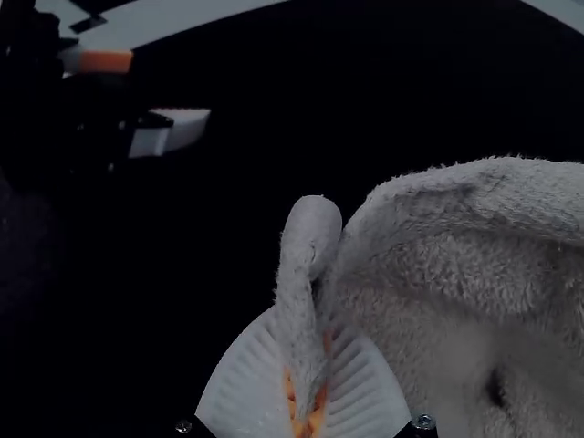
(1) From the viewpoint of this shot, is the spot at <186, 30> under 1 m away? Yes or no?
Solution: Yes.
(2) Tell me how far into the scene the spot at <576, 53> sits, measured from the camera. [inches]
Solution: That's 20.7 in.
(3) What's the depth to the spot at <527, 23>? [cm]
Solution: Roughly 57.7 cm from the viewpoint.
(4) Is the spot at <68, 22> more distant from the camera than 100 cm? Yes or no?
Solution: No.
